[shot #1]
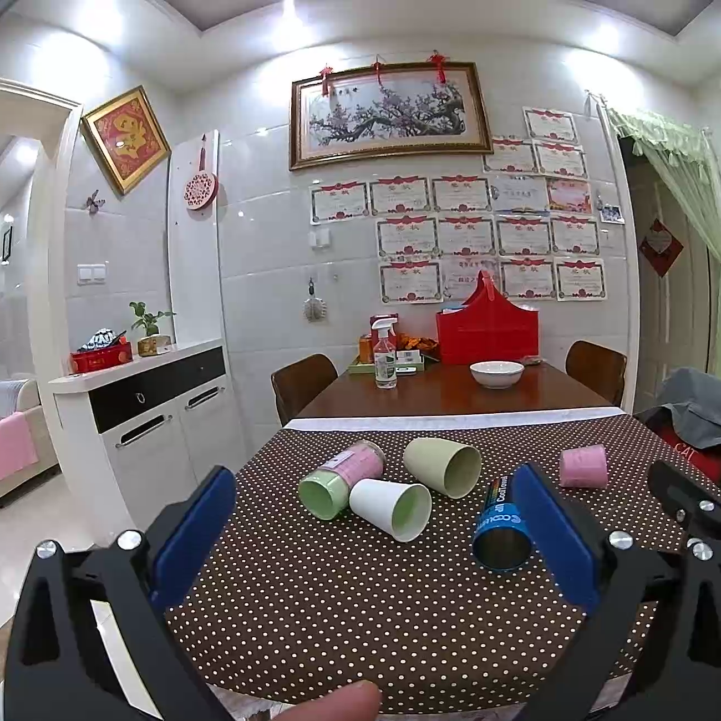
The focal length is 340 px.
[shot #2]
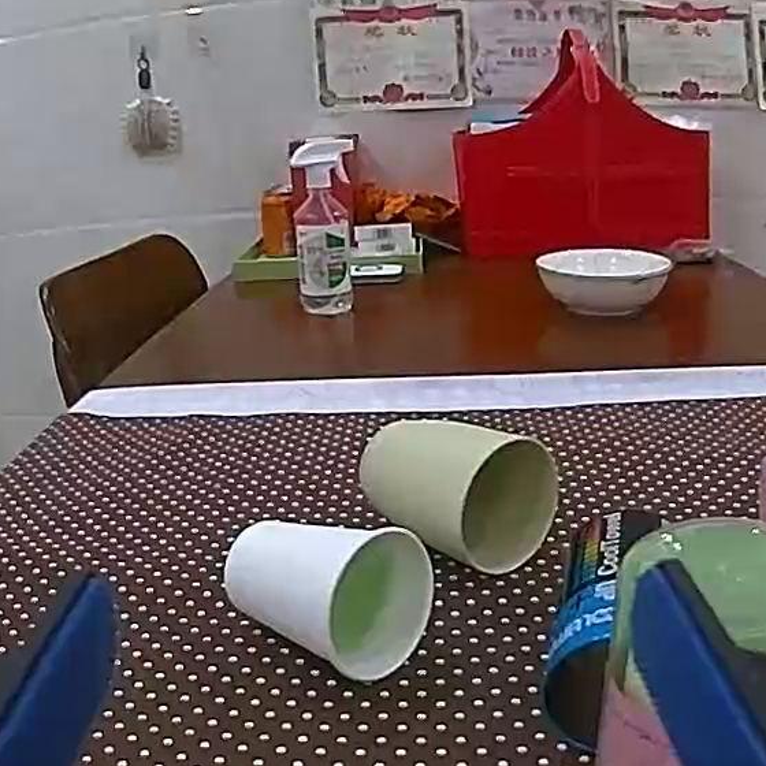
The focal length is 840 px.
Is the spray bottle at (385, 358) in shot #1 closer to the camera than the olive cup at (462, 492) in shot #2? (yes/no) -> no
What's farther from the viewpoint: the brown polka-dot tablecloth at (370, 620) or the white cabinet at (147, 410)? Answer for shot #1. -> white cabinet
